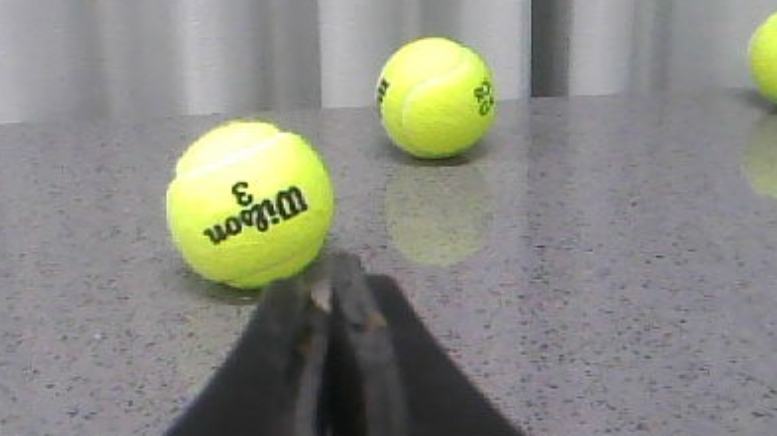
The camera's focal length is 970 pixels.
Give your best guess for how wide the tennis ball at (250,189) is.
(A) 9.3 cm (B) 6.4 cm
B
